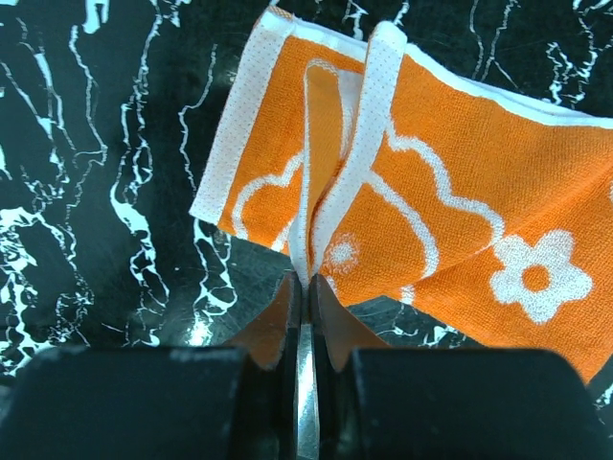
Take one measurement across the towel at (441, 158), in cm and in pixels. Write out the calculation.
Actual size ≈ 11.7 cm
Endpoints: (395, 298), (468, 80)
Size in the image = sqrt((468 - 395)^2 + (298 - 80)^2) = 230 px
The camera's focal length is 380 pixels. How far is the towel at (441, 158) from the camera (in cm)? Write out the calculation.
Distance from the camera = focal length * actual size / size in the image = 380 * 11.7 / 230 = 19.3 cm
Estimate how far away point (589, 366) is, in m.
0.205
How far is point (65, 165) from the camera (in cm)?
22.8
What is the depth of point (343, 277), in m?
0.191
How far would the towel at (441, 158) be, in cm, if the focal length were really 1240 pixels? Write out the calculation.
Distance from the camera = focal length * actual size / size in the image = 1240 * 11.7 / 230 = 63.1 cm
